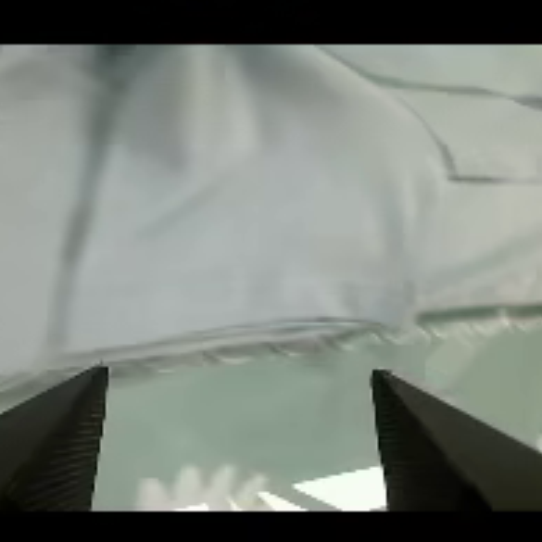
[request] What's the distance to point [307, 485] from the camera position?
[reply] 34.4 cm
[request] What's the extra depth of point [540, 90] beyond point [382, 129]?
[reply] 5.6 cm
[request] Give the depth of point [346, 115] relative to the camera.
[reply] 31.6 cm
